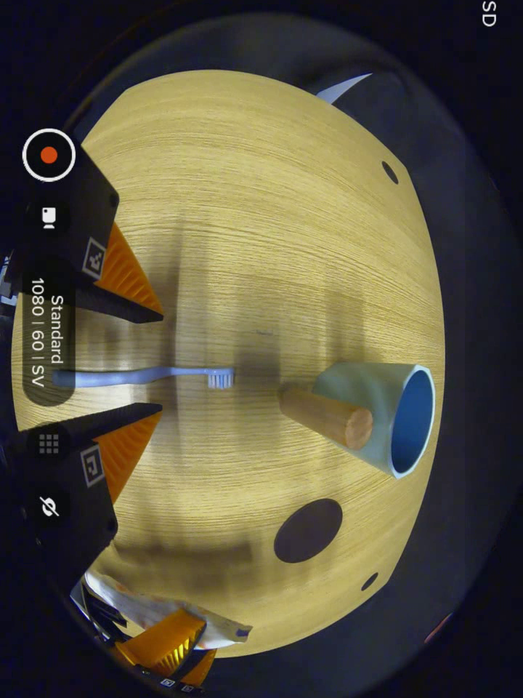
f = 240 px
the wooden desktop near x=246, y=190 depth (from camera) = 20.1 cm
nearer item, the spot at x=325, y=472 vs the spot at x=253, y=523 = The spot at x=253, y=523
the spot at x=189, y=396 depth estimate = 17.5 cm
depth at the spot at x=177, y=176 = 17.6 cm
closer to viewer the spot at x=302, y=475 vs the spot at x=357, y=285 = The spot at x=302, y=475
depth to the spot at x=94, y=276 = 6.5 cm
